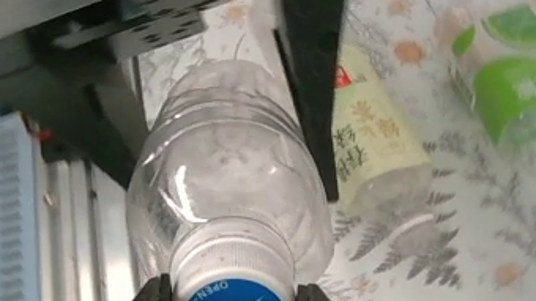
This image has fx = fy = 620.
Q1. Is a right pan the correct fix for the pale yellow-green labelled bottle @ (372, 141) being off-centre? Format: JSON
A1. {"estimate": "yes"}

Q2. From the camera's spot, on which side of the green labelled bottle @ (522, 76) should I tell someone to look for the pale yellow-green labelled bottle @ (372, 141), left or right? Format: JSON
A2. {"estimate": "left"}

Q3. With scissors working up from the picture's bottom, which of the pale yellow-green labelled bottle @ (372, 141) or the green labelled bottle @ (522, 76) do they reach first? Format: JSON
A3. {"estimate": "the pale yellow-green labelled bottle"}

